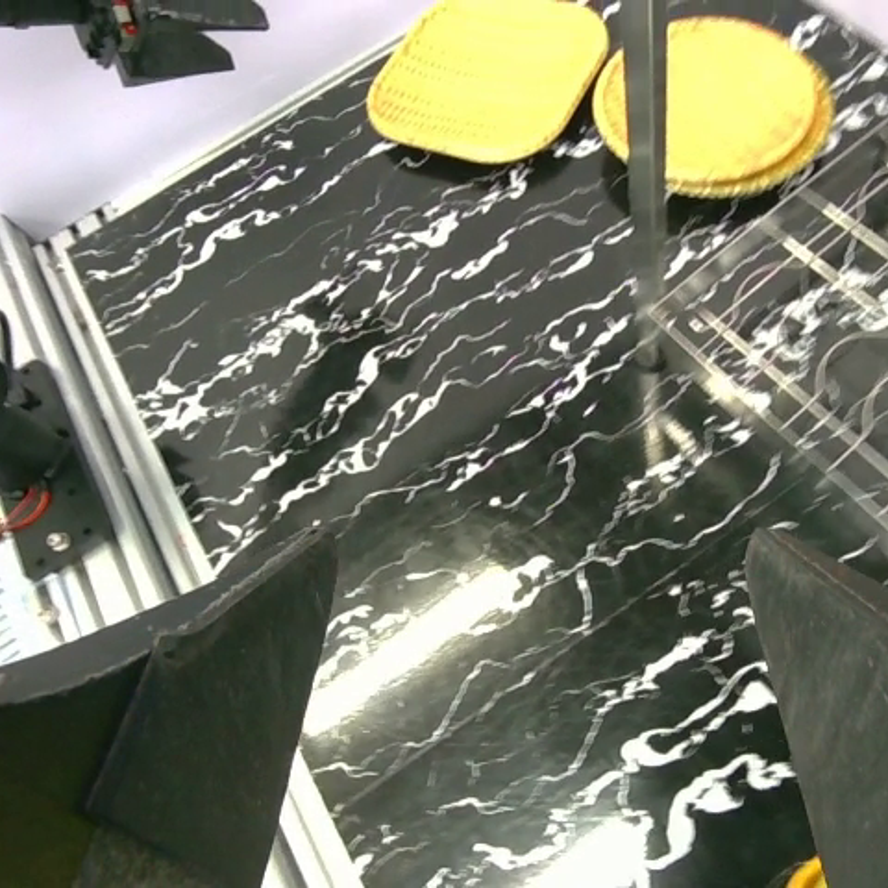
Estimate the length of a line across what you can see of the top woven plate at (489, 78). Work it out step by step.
Actual size ≈ 20.6 cm
Edges: (374, 81), (591, 81)
Size in pixels = 591 − 374 = 217 px
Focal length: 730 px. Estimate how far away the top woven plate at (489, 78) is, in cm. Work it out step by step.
Distance = focal length × actual size / size in pixels = 730 × 20.6 / 217 = 69.3 cm
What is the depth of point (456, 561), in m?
0.50
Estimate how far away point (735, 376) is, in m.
0.52
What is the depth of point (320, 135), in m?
0.69
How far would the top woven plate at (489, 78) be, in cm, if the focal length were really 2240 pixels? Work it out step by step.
Distance = focal length × actual size / size in pixels = 2240 × 20.6 / 217 = 212.6 cm
